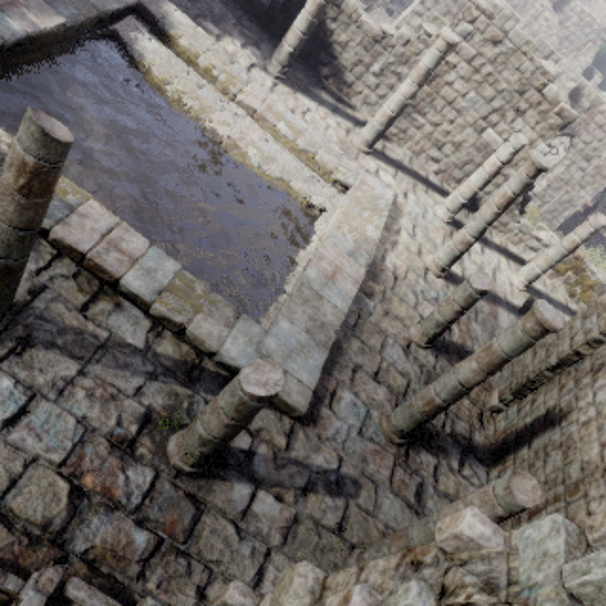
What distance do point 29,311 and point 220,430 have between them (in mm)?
3395

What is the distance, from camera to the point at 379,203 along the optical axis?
1743 cm

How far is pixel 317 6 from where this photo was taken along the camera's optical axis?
1833 cm

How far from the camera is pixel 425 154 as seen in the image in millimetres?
22393

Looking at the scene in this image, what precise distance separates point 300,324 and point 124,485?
5.12 metres

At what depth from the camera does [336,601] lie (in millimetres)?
4309

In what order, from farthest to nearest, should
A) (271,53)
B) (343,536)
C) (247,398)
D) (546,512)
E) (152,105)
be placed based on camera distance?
1. (271,53)
2. (152,105)
3. (546,512)
4. (343,536)
5. (247,398)

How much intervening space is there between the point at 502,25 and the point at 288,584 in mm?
19332

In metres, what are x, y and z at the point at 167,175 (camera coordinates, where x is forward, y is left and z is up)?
(13.60, 2.91, 2.63)

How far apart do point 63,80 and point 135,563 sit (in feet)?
33.9

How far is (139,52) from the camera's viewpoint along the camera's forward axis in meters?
16.3

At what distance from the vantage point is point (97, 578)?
7.00 meters

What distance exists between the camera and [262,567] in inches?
330

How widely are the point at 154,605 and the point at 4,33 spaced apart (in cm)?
1101

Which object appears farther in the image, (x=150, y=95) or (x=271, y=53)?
(x=271, y=53)

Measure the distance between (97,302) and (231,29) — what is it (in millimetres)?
13084

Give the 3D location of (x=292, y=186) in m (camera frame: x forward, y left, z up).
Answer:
(16.62, 0.27, 2.92)

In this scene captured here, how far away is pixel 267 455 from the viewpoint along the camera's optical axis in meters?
9.81

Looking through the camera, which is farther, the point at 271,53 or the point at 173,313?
the point at 271,53

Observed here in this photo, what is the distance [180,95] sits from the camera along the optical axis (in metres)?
16.2

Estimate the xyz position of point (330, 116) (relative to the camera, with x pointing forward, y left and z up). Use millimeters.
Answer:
(20366, -875, 5719)

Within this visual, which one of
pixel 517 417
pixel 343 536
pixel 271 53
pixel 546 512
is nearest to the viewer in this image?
pixel 343 536

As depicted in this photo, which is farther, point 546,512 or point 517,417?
point 517,417
